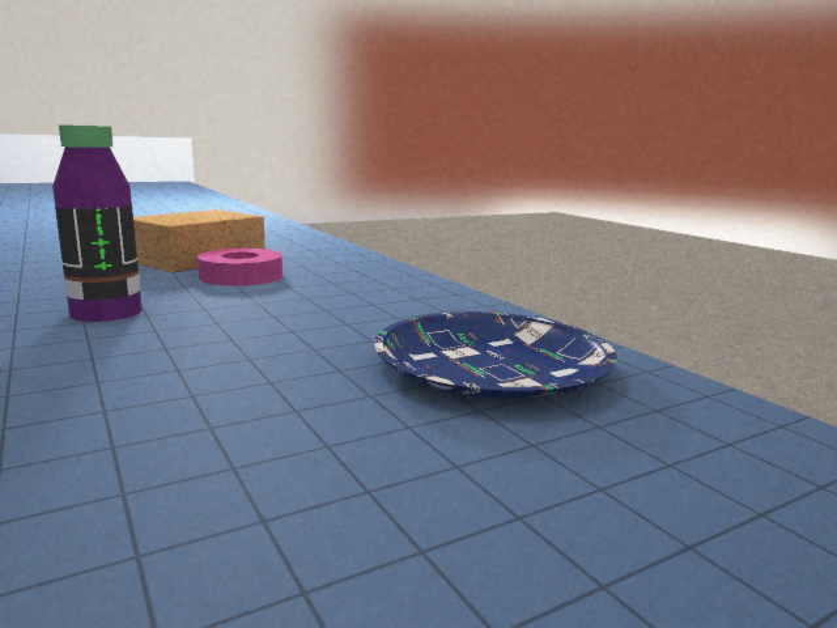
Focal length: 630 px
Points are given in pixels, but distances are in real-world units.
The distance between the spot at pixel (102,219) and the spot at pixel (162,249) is 6.4 in.
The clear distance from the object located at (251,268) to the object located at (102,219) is 3.0 in.
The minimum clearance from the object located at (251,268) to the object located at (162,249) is 0.7 in.
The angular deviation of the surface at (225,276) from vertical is 0°.
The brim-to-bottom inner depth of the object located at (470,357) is 0.5 in.
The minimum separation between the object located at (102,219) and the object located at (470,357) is 7.2 in.
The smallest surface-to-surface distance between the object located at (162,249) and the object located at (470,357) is 10.7 in.
